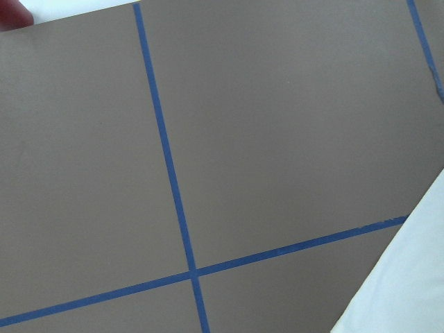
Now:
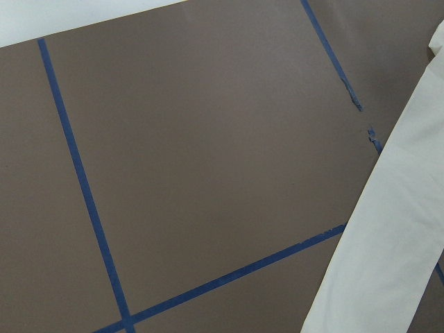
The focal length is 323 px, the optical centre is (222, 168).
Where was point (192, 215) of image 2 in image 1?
[260, 188]
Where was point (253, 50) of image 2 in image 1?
[340, 29]
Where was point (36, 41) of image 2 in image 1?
[132, 5]
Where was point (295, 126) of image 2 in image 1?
[372, 113]
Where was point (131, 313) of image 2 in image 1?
[197, 267]
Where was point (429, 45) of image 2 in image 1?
out of view
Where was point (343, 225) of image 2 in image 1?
[404, 217]
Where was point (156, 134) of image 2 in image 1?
[234, 107]
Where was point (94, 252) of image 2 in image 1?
[170, 209]
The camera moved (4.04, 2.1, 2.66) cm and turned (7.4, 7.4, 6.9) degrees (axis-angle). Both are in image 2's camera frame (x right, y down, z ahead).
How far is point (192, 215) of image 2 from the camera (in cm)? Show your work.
Match in image 1: (260, 188)
Lens distortion: small
Corrected for the turn = (260, 188) rotated by (-7.4, -7.4, -6.9) degrees = (223, 228)
Parallax in x = 223 - 192 = 31 px
Pixels from centre = 223 - 222 = 1 px
Depth = (focal length * move right - pixels from centre * move ahead) / parallax = (323 * 4.04 - 1 * 2.66) / 31 = (1304.92 - 2.66) / 31 = 1302.26 / 31 = 42.0 cm
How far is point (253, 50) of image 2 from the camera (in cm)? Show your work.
Match in image 1: (340, 29)
Lens distortion: small
Corrected for the turn = (340, 29) rotated by (-7.4, -7.4, -6.9) degrees = (277, 70)
Parallax in x = 277 - 253 = 24 px
Pixels from centre = 277 - 222 = 55 px
Depth = (focal length * move right - pixels from centre * move ahead) / parallax = (323 * 4.04 - 55 * 2.66) / 24 = (1304.92 - 146.3) / 24 = 1158.62 / 24 = 48.3 cm
